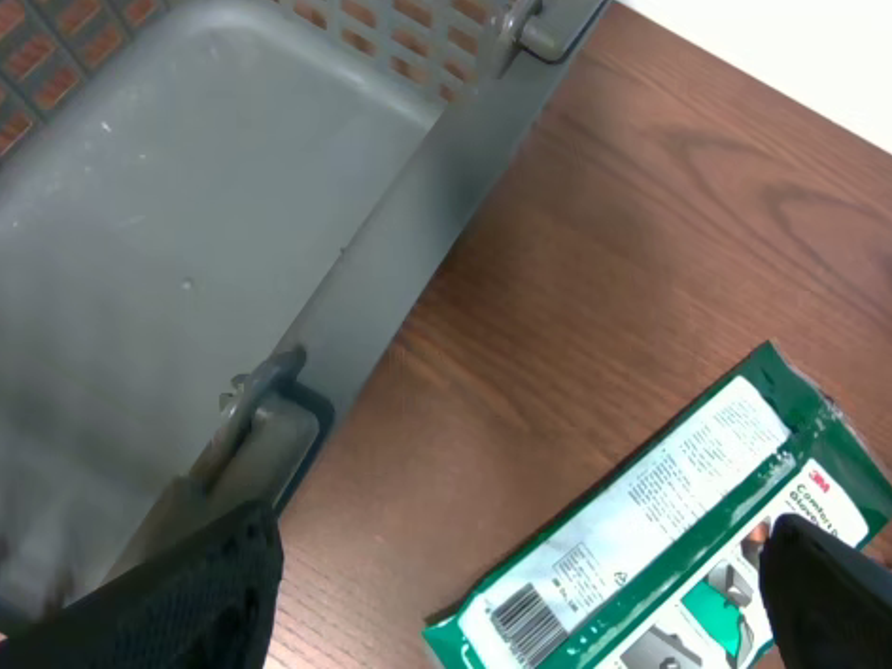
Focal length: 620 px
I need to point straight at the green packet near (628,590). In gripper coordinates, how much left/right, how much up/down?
Go 0.067m right and 0.221m down.
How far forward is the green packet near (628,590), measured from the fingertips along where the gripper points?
0.182m more.
